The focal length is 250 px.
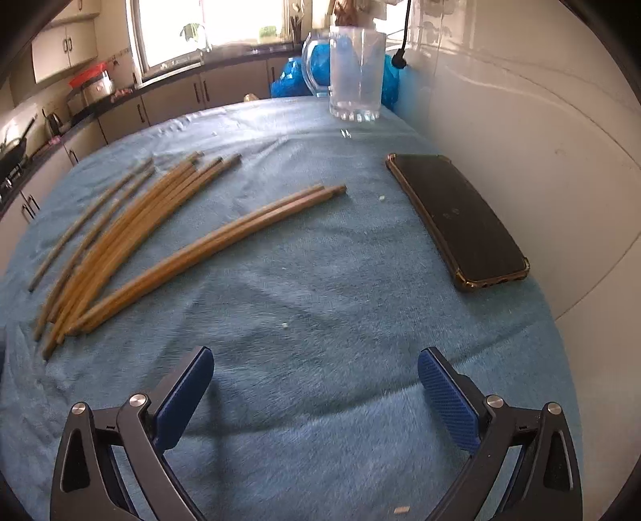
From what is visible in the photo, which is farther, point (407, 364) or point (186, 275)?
point (186, 275)

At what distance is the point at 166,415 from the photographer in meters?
0.063

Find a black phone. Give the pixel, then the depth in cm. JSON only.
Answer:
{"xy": [457, 219], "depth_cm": 16.4}

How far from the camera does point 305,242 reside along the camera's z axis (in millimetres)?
160

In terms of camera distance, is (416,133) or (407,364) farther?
(416,133)

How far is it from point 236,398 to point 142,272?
0.116m

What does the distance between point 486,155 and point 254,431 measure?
1.389ft

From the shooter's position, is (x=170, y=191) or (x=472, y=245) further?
(x=170, y=191)

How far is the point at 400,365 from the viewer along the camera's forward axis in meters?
0.114

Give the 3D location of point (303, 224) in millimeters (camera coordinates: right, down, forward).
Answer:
(-9, -37, 170)

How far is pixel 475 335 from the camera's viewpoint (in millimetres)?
121

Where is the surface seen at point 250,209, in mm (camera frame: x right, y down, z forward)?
(-51, -52, 180)

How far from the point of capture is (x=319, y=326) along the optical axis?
12.7 cm

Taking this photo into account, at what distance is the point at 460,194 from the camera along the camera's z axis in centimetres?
18.1

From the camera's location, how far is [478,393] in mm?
68

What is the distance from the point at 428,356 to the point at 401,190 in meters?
0.150

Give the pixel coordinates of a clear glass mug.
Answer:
[355,72]

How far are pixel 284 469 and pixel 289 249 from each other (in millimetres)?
127

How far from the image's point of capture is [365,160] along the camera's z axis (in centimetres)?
22.3
